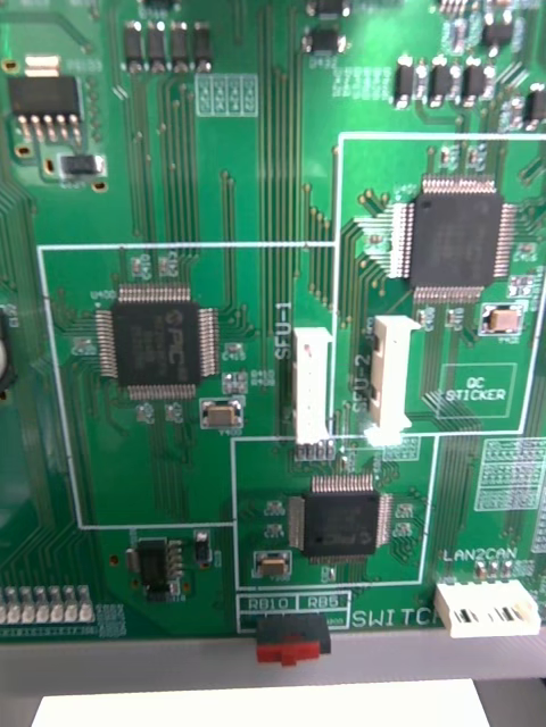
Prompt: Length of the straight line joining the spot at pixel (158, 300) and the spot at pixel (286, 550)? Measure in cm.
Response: About 3.7 centimeters.

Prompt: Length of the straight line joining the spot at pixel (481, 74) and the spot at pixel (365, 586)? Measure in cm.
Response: About 6.4 centimeters.

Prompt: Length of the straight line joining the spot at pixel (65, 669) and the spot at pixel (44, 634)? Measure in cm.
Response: About 0.7 centimeters.

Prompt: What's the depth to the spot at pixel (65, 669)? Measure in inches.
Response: Depth: 2.6 inches.

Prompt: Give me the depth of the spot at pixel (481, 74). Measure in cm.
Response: Around 4.5 centimeters.

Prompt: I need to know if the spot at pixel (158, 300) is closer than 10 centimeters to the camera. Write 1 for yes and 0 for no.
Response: 1

